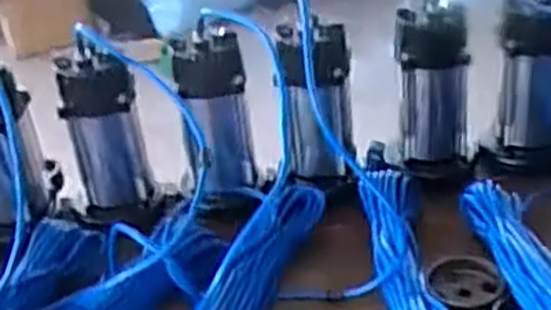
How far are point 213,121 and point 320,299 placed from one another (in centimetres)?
27.9

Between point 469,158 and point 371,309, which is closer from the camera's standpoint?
point 371,309

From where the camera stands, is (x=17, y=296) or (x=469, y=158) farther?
(x=469, y=158)

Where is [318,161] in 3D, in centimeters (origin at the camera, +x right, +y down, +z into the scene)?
(5.6, 0.8, 120.6)

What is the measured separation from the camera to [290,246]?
112.4 centimetres

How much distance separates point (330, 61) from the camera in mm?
1148

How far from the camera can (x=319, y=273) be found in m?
1.14

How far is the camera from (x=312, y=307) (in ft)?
3.52

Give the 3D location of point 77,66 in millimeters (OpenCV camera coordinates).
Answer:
(-240, -107, 1121)

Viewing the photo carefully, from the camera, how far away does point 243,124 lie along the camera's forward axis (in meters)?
1.20

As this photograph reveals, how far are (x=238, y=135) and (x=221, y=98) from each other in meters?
0.05

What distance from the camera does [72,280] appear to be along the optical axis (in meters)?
1.14

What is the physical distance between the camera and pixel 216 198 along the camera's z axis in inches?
45.10

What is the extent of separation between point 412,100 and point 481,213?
20.1cm

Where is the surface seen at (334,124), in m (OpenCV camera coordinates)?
(0.076, -0.040, 1.180)

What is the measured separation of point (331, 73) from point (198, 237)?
265 mm

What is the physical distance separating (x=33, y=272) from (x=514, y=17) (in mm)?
655

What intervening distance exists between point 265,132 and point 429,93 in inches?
8.75

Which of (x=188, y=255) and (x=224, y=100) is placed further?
(x=224, y=100)

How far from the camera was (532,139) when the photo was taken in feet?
4.08

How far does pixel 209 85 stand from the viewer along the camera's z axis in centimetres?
115.8
